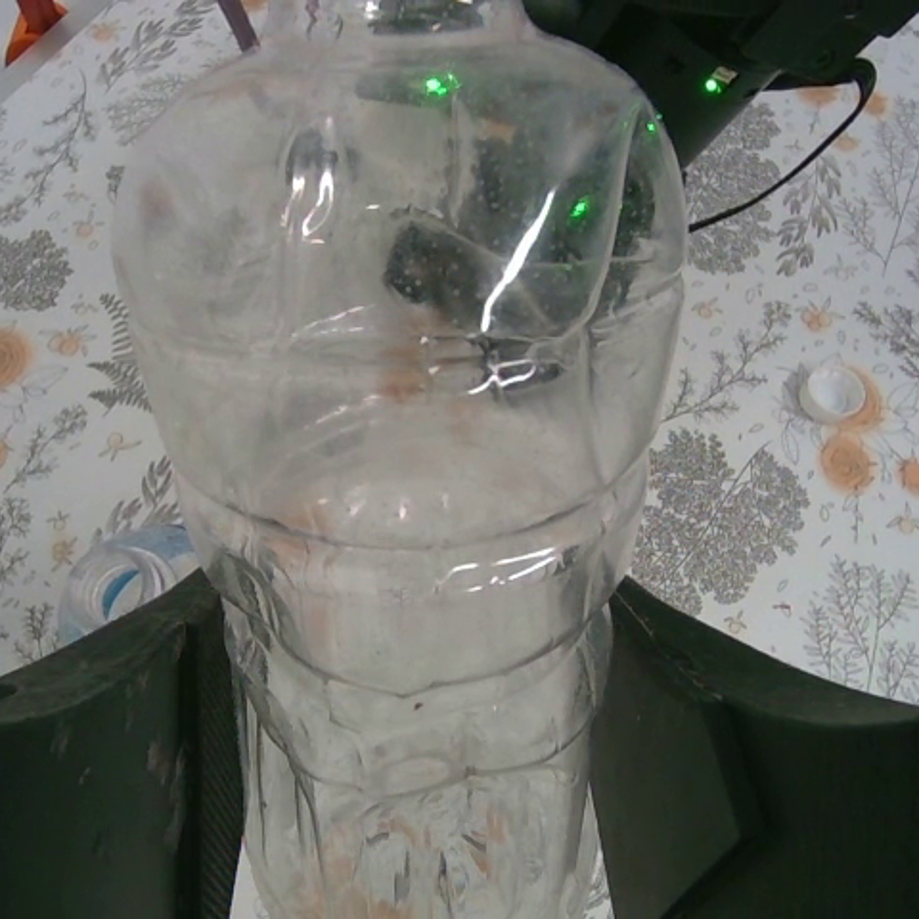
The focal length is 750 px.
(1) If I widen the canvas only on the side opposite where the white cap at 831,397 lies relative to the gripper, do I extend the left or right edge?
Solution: left
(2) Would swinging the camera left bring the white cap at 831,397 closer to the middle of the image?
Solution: no
